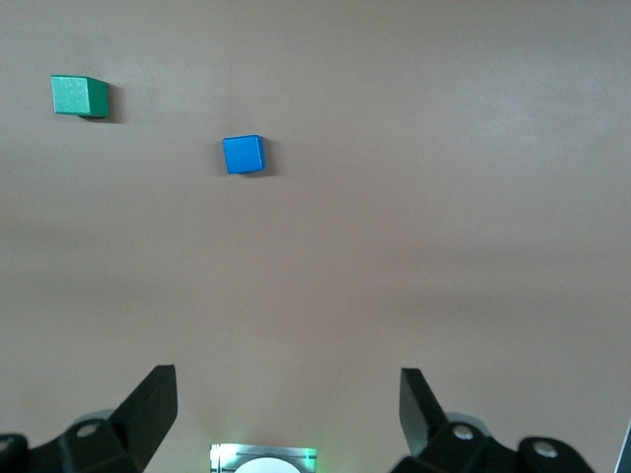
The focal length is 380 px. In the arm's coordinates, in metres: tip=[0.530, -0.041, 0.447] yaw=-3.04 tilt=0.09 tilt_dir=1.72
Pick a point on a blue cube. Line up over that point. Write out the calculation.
Blue cube: pixel (244, 152)
Going straight down, the gripper lands at: (307, 218)
Error right in the image ~ -0.085 m
Error up in the image ~ 0.102 m
Image right, in the arm's axes = (cos(yaw), sin(yaw)) = (cos(-3.04), sin(-3.04)) = (-0.995, -0.101)
Image up, in the arm's axes = (-sin(yaw), cos(yaw)) = (0.101, -0.995)
Move = error right * image right + error up * image up = -0.085 * (-0.995, -0.101) + 0.102 * (0.101, -0.995) = (0.095, -0.093) m
Goal = tip + move = (0.530, -0.041) + (0.095, -0.093) = (0.625, -0.134) m
Length of the move = sqrt(0.095**2 + (-0.093)**2) = 0.133 m
Lined up before the move (within 0.02 m)? 0.133 >= 0.02, so no
